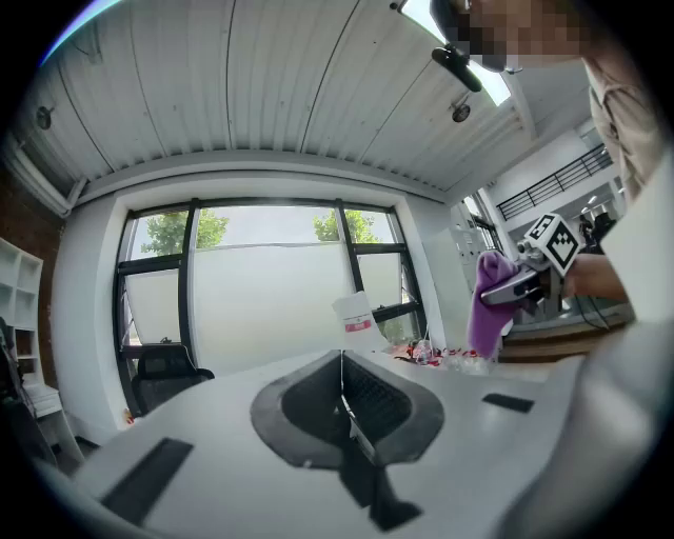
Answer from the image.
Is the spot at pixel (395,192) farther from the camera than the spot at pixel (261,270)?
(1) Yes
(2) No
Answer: (1)
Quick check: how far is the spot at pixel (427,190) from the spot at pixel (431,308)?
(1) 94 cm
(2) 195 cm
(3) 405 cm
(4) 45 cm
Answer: (2)
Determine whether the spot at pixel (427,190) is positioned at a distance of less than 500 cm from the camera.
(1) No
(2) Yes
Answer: (2)
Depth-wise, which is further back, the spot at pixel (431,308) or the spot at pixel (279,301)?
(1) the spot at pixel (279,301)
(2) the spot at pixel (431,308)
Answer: (2)
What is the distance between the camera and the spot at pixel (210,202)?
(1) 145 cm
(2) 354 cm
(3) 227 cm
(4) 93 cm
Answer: (1)
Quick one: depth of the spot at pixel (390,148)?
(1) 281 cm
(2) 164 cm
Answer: (2)
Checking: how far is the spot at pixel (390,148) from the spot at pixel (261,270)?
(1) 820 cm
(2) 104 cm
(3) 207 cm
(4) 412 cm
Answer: (3)
